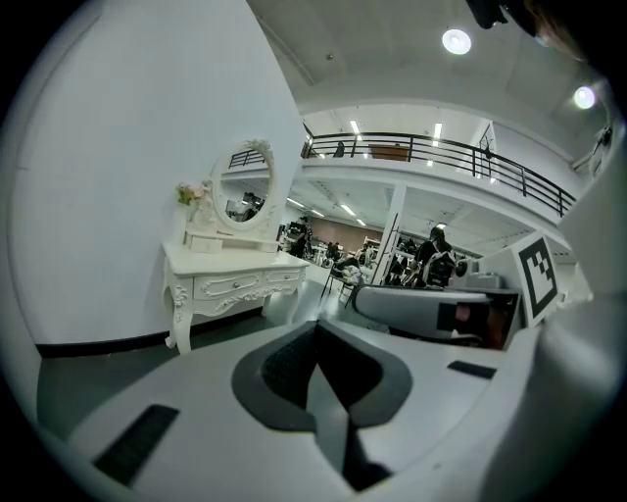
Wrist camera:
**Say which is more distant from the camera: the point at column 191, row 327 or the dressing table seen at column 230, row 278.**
the point at column 191, row 327

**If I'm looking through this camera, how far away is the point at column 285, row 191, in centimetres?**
137.1 cm

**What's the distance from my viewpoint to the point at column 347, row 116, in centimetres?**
301.8 cm

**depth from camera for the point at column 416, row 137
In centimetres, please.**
236.7 cm

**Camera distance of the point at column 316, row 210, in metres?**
5.225 m

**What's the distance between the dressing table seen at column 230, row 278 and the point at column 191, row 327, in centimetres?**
81.7 cm

